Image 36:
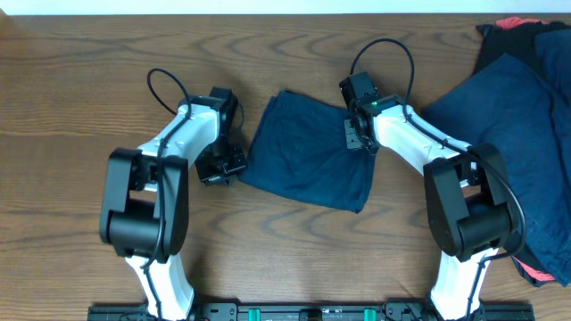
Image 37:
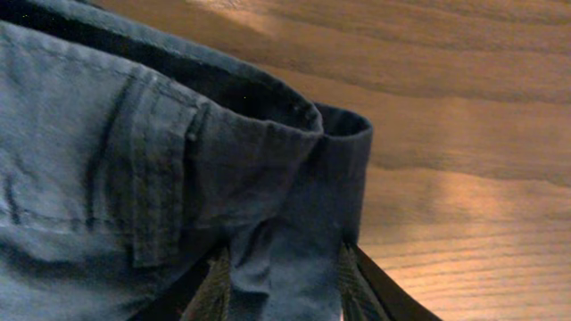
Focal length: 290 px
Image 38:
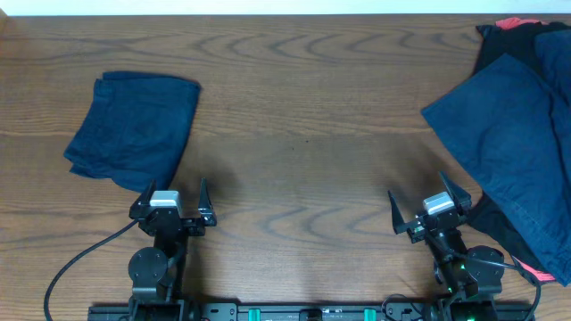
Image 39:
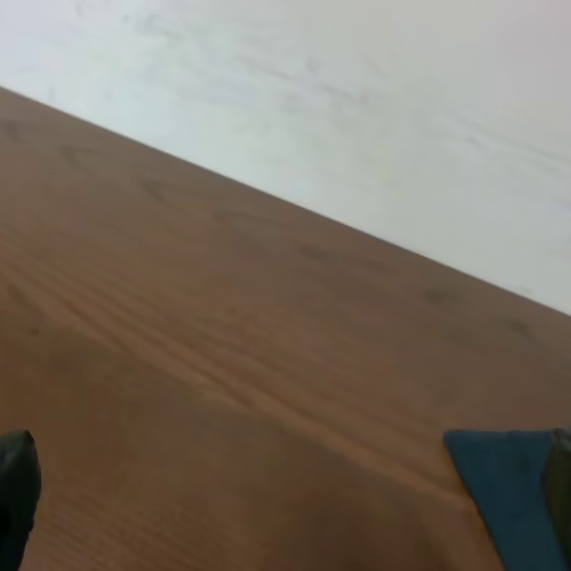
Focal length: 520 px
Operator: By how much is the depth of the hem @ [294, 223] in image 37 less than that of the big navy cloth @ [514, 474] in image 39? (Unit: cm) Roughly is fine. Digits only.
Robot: 24
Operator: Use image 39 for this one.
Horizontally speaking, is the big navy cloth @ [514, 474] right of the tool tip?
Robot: yep
